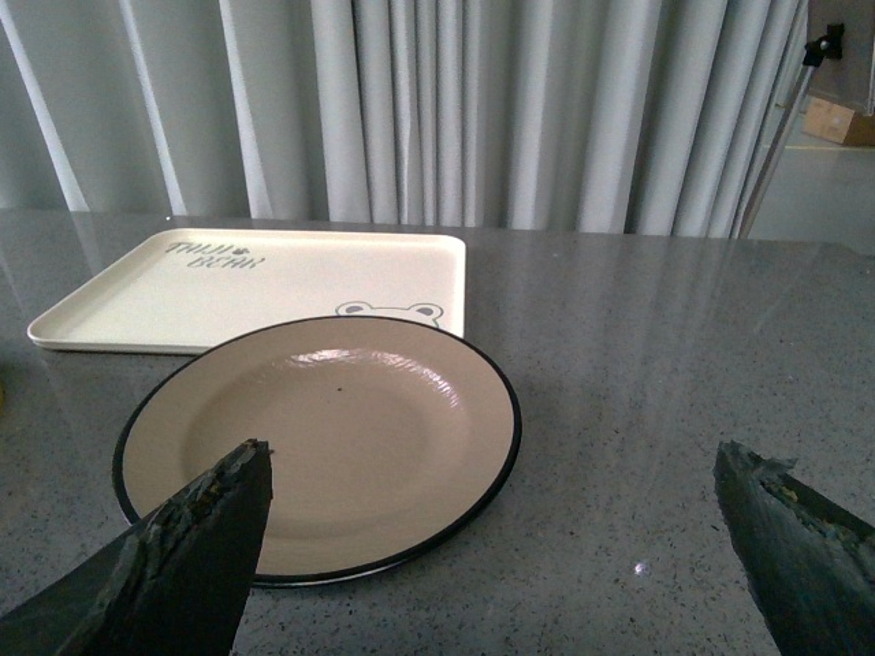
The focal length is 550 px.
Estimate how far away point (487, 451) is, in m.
0.291
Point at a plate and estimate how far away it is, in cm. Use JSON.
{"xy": [387, 420], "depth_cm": 34.2}
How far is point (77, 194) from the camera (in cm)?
72.3
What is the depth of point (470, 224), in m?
0.706
